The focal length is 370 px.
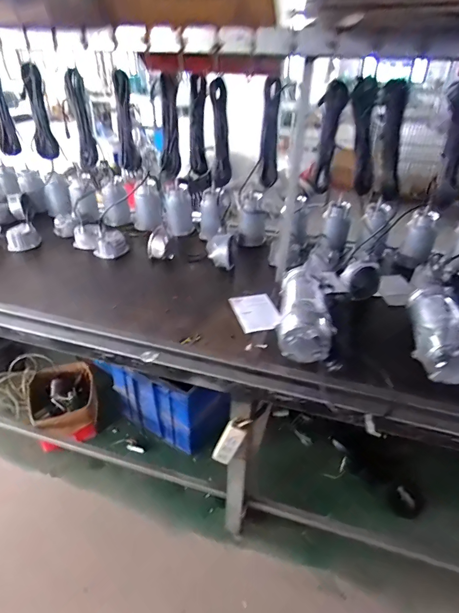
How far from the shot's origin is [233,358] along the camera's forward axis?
108.1 centimetres

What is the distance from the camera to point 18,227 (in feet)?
5.427

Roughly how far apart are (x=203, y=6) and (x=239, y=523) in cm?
164.9

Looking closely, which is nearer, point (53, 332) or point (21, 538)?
point (53, 332)

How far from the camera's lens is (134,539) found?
46.80 inches

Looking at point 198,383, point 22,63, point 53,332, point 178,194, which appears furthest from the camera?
point 178,194

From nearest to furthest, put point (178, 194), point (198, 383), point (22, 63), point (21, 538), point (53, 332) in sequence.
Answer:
point (198, 383)
point (53, 332)
point (21, 538)
point (22, 63)
point (178, 194)

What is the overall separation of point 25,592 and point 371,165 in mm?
1809

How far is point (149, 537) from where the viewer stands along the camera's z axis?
3.955 ft

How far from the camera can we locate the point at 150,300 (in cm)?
128.5

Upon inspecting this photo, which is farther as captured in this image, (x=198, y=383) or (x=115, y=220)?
(x=115, y=220)

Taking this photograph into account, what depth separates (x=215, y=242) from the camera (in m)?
1.505

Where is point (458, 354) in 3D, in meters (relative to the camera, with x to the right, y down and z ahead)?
(0.561, 0.118, 0.907)

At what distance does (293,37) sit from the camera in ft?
2.973

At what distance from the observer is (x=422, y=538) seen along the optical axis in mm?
1384

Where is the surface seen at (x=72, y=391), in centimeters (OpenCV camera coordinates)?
(-75.8, 41.2, 179.1)

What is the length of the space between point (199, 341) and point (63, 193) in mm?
1316

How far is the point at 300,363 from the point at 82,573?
960mm

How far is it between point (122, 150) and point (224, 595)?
169.1 cm

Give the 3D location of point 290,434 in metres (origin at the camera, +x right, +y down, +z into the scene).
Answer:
(0.301, 0.635, 1.844)

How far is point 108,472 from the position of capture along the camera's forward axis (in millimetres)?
1805

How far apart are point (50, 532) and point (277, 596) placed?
2.588 feet

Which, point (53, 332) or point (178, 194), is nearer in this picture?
point (53, 332)
